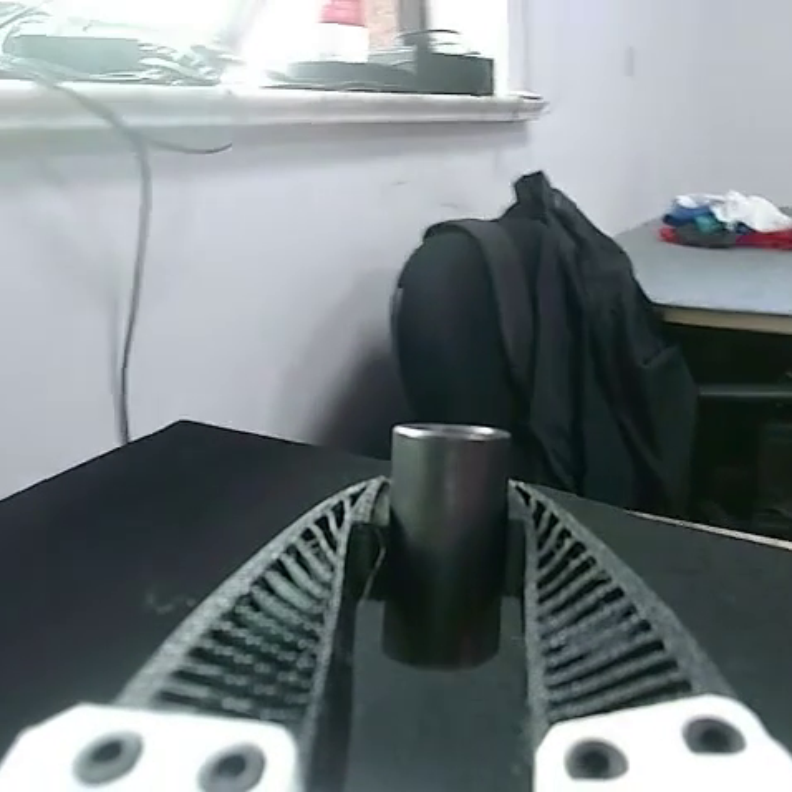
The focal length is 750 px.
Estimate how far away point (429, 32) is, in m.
0.957
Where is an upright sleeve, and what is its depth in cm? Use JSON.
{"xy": [446, 559], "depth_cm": 12.3}
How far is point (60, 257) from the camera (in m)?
0.532
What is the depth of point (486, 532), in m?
0.125
